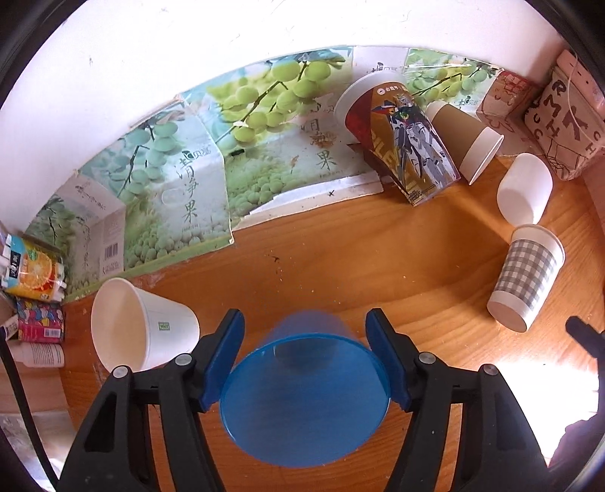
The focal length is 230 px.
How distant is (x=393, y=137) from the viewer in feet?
0.537

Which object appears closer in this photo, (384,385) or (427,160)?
(384,385)

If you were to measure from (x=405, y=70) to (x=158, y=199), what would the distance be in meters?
0.318

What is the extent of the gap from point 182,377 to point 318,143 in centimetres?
24.4

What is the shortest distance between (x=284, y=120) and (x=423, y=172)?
152 millimetres

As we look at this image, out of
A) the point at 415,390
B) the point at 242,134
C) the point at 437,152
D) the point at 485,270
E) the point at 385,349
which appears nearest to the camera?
the point at 415,390

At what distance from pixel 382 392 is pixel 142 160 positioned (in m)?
0.289

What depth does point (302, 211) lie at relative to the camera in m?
0.216

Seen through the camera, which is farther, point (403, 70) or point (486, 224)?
point (486, 224)

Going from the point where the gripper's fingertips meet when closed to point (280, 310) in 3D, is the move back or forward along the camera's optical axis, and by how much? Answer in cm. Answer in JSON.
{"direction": "forward", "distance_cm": 6.4}

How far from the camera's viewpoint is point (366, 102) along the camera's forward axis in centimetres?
16.4

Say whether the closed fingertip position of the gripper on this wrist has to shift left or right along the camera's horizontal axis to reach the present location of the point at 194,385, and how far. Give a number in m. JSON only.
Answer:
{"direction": "left", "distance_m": 0.038}

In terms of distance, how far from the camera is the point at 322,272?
200mm

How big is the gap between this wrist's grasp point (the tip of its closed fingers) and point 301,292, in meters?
0.067

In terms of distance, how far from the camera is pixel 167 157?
0.687ft

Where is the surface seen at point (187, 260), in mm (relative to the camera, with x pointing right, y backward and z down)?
(-117, -216, 8)

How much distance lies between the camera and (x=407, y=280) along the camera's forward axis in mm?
190

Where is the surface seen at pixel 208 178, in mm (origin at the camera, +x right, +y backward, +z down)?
(-106, -237, -84)

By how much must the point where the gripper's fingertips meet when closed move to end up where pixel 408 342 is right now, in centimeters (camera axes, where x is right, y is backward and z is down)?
(4.4, 4.6, 0.2)

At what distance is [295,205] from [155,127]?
162mm

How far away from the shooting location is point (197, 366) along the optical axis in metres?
0.072

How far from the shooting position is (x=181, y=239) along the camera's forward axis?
0.221m

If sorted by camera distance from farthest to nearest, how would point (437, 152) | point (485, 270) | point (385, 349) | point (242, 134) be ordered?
point (242, 134) > point (485, 270) > point (437, 152) > point (385, 349)

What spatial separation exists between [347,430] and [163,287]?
0.709 ft

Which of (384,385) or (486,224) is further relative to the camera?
(486,224)

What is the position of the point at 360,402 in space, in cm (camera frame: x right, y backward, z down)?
(2.5, -8.4, 6.5)

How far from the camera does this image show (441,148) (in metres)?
0.155
